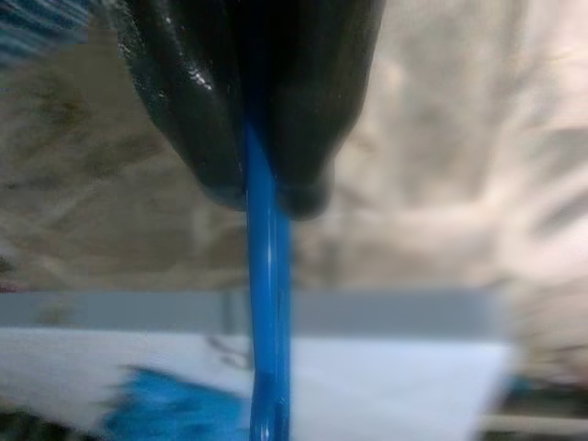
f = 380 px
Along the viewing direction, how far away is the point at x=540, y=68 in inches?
The distance between the camera and the point at x=540, y=68 comes out to 32.2 inches.
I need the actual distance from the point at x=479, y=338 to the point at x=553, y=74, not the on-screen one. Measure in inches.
Measured in 3D, the distance from the point at x=479, y=338 to the point at x=553, y=74 is 32.8 inches.
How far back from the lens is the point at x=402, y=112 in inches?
The point at x=402, y=112 sits 36.5 inches from the camera.
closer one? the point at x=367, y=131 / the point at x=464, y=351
Between the point at x=367, y=131 and the point at x=464, y=351, the one more in the foreground is the point at x=464, y=351.
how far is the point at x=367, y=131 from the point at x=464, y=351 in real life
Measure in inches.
Measured in 3D, the distance from the point at x=464, y=351 to the point at x=367, y=131 is 30.8 inches.
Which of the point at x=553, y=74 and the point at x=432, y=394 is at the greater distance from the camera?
Comparing how far the point at x=553, y=74 and the point at x=432, y=394 are from the camera, the farther is the point at x=553, y=74.
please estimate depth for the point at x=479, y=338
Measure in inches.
The depth of the point at x=479, y=338 is 10.0 inches.
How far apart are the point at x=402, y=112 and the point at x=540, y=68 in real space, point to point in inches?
Measured point to point, the point at x=402, y=112 and the point at x=540, y=68 are 12.0 inches apart.
